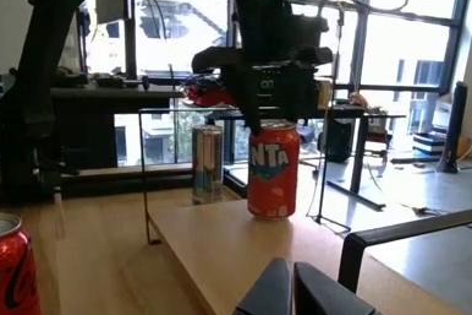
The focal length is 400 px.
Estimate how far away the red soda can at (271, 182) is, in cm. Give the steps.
Real span ≈ 12.4 cm
Edges: (270, 218), (275, 120)
Apparent span = √((275 - 270)² + (218 - 120)²) = 98 px
Depth = focal length × real span / apparent span = 400 × 12.4 / 98 = 50.6 cm
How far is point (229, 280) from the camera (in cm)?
39.3
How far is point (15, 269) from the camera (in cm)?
28.3
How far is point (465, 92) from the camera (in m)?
4.682
